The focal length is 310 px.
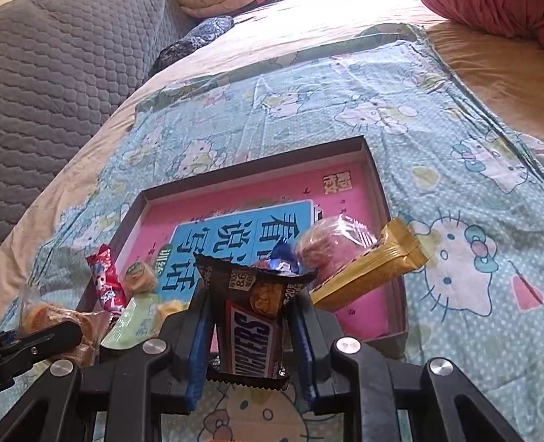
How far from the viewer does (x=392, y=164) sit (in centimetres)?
32.4

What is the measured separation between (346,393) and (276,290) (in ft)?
0.142

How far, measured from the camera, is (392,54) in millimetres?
521

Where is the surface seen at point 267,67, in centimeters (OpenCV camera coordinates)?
(-0.6, -34.3, 63.8)

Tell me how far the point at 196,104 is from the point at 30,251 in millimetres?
463

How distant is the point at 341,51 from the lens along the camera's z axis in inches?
23.27

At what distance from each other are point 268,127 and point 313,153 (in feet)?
0.495

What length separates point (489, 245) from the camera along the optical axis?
0.218 metres

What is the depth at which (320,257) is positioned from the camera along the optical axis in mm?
226

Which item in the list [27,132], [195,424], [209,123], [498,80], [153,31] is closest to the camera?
[195,424]

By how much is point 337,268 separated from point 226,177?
21.0cm

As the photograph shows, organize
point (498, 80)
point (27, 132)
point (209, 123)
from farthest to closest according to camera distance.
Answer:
point (27, 132) → point (209, 123) → point (498, 80)

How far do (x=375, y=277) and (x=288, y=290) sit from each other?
10.3 cm

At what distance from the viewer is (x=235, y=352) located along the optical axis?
4.41 inches

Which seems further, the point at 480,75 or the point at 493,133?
the point at 480,75

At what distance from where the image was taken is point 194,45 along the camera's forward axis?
1125 mm

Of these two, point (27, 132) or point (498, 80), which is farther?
point (27, 132)

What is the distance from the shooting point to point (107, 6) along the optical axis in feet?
3.087

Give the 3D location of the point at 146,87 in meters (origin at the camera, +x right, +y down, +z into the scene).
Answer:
(-0.418, -0.448, 0.917)

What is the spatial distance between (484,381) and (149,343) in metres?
0.196

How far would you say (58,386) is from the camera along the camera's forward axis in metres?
0.057

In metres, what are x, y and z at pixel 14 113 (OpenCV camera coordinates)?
(-0.676, -0.277, 0.579)

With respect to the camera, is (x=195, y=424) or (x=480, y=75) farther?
(x=480, y=75)
